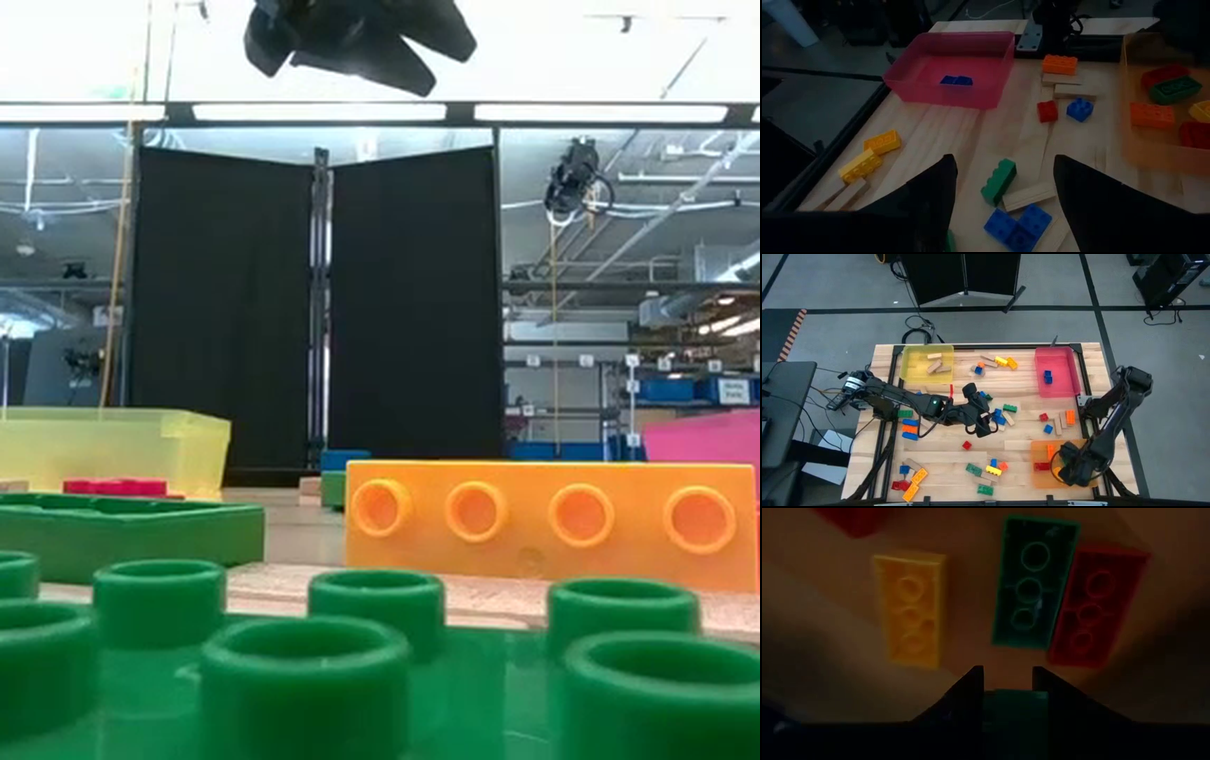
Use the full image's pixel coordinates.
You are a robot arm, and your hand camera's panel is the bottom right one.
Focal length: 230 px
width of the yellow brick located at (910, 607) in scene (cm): 3.3
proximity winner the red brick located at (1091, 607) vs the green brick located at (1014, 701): green brick
